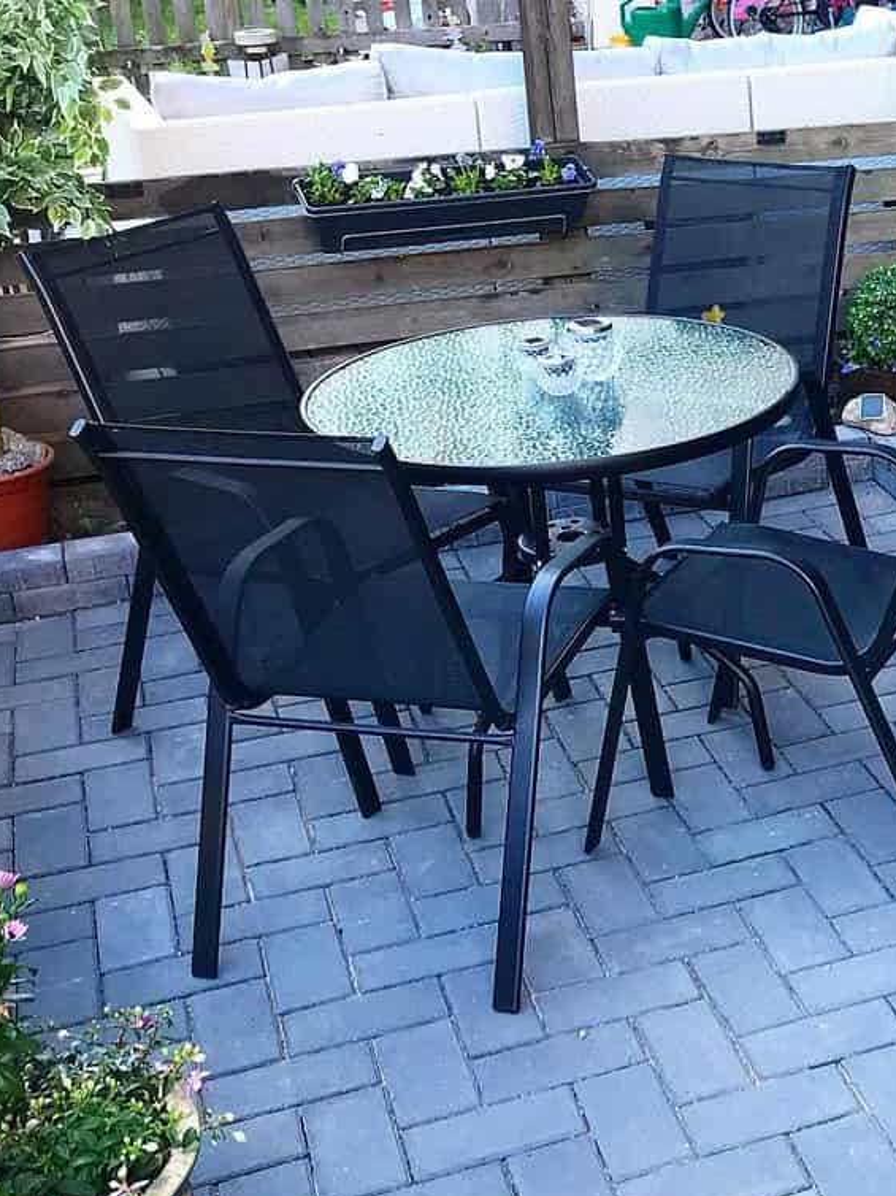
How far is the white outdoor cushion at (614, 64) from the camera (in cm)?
640.2
